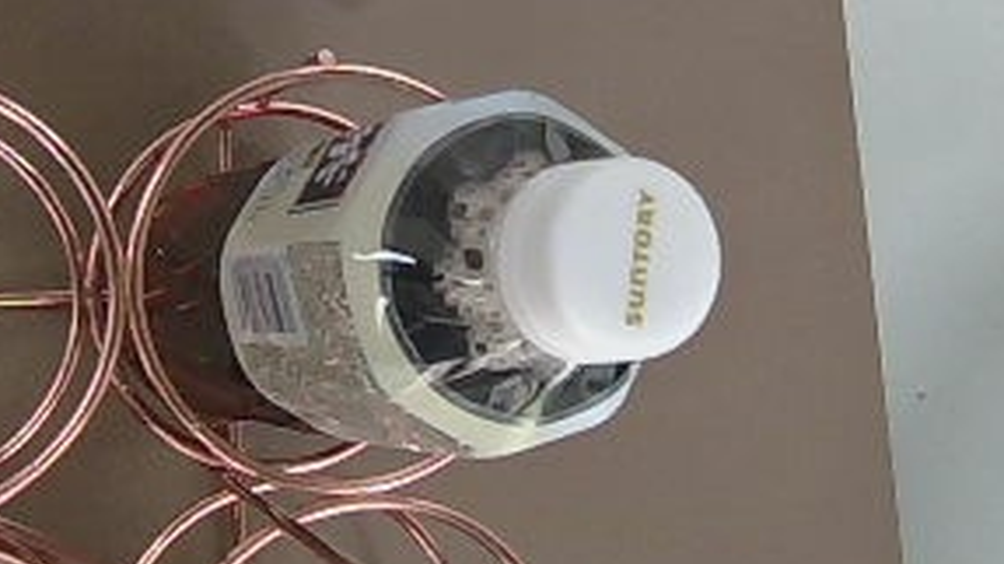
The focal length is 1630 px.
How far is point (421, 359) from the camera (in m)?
0.261
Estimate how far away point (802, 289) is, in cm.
49.6
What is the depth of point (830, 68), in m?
0.505
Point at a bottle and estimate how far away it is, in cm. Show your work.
Location: (453, 278)
Opposite edges: (381, 127), (490, 453)
Apparent size = √((490 - 381)² + (453 - 127)²) = 344 px
Actual size ≈ 5.7 cm
Depth = focal length · actual size / apparent size = 1630 · 5.7 / 344 = 27.0 cm
